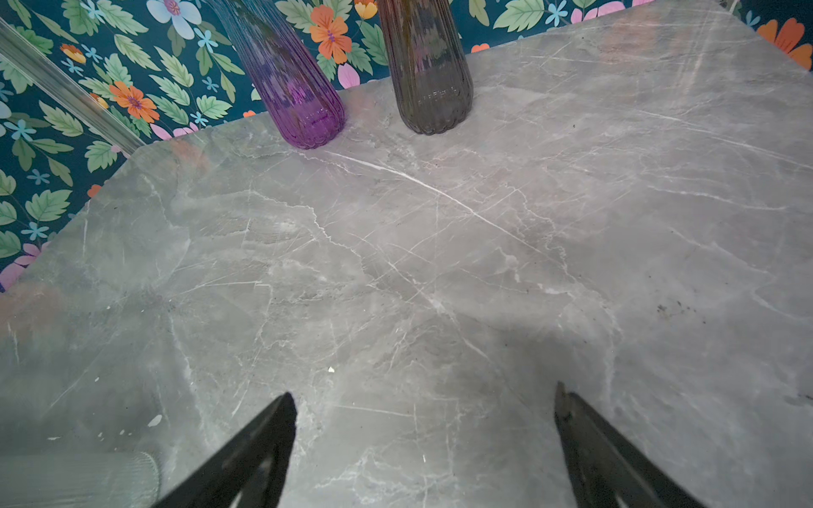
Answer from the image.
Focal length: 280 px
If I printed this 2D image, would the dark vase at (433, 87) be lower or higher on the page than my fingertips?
Higher.
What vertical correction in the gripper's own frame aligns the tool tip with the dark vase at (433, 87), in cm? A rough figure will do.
up 9
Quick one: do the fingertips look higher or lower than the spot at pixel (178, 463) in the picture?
Higher.
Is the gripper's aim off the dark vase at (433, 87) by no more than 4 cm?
Nope.
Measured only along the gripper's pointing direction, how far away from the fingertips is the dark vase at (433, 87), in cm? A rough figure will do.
32
